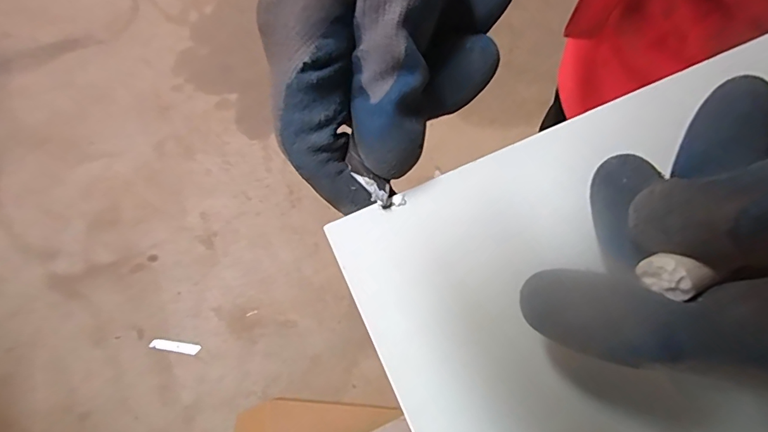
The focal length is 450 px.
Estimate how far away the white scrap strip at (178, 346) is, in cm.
90.3
